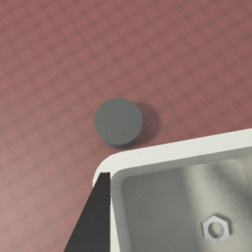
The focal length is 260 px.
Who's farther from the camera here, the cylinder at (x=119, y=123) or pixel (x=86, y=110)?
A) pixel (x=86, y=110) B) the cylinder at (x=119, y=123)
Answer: A) pixel (x=86, y=110)
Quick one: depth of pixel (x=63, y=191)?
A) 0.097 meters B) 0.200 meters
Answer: B) 0.200 meters
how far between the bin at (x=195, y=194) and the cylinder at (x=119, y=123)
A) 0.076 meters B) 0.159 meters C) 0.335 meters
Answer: A) 0.076 meters
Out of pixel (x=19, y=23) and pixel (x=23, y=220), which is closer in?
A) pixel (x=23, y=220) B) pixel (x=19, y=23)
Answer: A) pixel (x=23, y=220)
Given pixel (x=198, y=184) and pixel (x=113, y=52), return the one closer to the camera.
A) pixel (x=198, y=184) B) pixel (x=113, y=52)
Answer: A) pixel (x=198, y=184)
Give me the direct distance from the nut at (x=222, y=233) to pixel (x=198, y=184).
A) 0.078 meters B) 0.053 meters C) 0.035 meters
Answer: C) 0.035 meters
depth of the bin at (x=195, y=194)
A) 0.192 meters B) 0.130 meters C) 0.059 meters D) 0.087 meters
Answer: A) 0.192 meters
